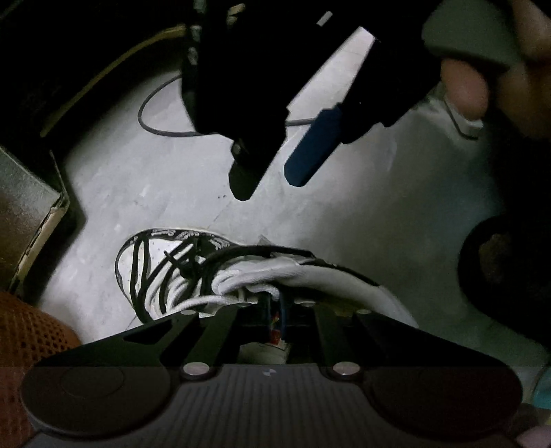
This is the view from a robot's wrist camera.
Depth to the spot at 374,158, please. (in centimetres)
28.6

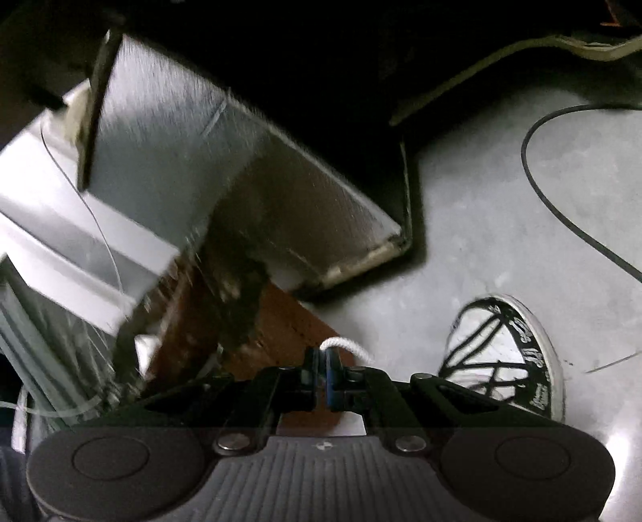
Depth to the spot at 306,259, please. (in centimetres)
44.5

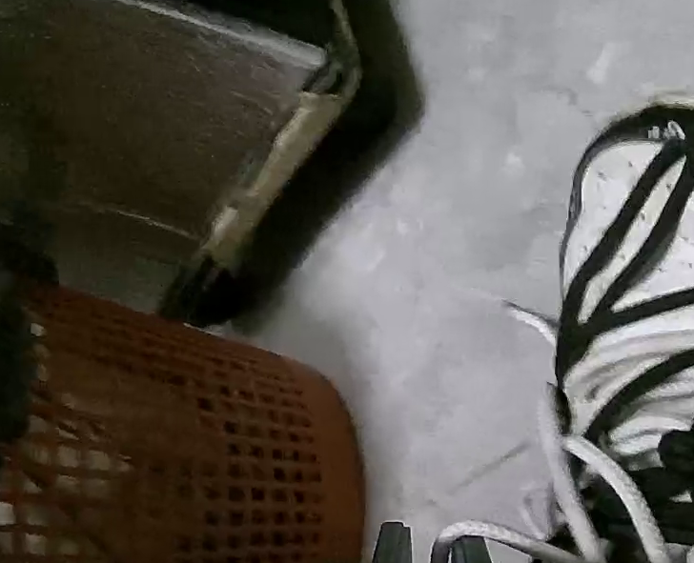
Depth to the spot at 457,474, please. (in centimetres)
32.2

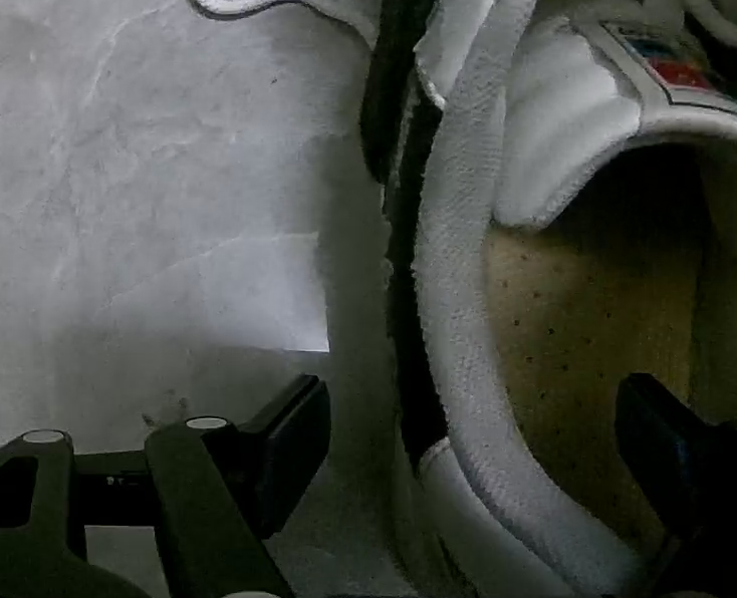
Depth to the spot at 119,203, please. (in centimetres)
20.2

